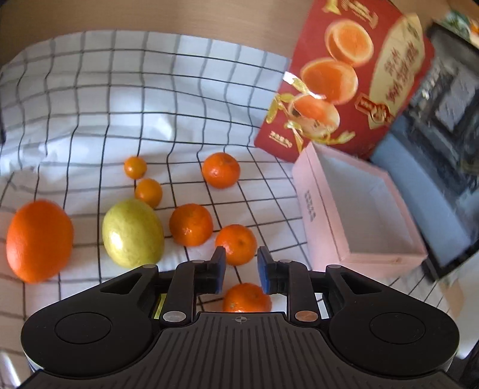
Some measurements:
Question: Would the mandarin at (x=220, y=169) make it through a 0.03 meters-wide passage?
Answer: no

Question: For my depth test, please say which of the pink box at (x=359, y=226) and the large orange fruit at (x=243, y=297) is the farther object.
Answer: Depth comparison of the pink box at (x=359, y=226) and the large orange fruit at (x=243, y=297): the farther is the pink box.

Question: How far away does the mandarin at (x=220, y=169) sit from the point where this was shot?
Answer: Measured from the camera, the mandarin at (x=220, y=169) is 278 millimeters away.

